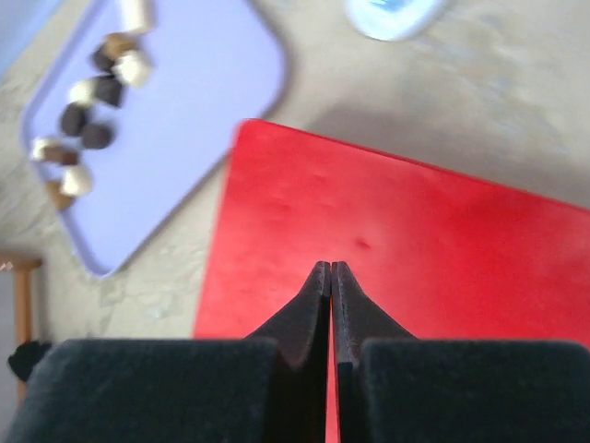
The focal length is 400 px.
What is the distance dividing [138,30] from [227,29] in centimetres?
9.5

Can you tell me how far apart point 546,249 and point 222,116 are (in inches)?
10.60

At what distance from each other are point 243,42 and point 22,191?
0.354 meters

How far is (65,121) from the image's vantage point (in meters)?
0.430

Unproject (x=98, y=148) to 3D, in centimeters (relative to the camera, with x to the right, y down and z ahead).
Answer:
(-19.6, -7.3, 42.2)

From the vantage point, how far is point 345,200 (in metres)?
0.227

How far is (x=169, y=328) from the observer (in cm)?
40.1

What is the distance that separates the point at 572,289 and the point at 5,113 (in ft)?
2.019

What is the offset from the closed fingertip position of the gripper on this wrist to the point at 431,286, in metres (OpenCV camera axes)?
(0.058, 0.017, 0.055)

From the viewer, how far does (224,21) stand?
344mm

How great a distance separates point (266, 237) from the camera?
0.255 meters

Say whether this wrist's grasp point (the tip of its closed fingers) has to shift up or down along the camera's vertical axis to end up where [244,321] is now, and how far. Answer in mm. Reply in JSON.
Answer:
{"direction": "down", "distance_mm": 48}

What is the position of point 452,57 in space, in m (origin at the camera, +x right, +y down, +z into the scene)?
(0.104, -0.108, 0.257)

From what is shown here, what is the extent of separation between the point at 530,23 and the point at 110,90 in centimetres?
36.0

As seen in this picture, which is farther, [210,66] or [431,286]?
[210,66]

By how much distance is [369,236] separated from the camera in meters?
0.220

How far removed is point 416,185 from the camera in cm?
20.6

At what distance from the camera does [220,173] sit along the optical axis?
0.358 meters

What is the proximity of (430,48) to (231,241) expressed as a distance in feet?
0.609

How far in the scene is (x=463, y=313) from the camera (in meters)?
0.197

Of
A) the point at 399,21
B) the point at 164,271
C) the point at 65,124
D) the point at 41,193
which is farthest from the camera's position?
the point at 41,193

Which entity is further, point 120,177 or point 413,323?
point 120,177

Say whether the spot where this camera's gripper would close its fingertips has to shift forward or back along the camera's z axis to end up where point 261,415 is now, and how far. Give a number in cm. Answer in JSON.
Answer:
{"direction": "back", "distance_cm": 11.7}

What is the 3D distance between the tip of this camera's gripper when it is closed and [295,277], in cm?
10.0

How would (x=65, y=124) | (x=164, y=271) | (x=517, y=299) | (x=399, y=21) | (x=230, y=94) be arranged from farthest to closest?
(x=65, y=124) > (x=164, y=271) > (x=230, y=94) > (x=399, y=21) > (x=517, y=299)

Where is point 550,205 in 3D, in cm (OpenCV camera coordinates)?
(11.9, -0.8, 17.5)

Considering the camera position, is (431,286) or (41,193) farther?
(41,193)
